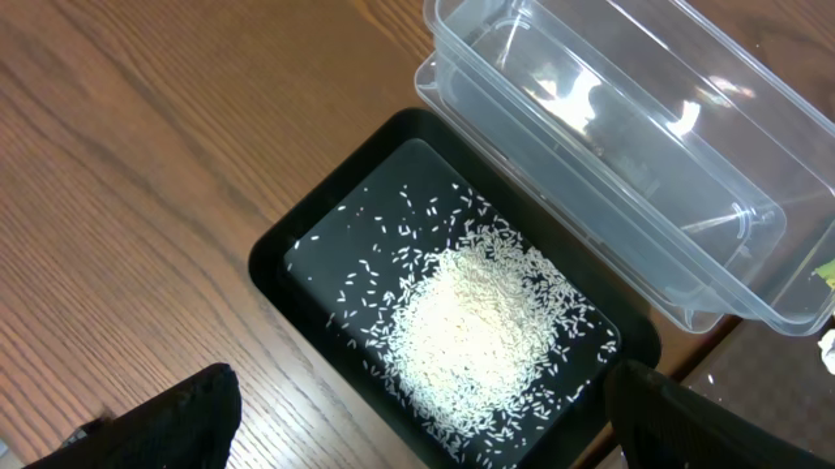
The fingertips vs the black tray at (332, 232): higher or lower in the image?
lower

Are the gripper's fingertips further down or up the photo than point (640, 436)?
up

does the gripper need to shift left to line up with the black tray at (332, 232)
yes

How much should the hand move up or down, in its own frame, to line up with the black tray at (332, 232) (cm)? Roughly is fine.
8 cm down

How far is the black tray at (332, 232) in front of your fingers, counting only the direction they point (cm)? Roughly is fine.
24 cm

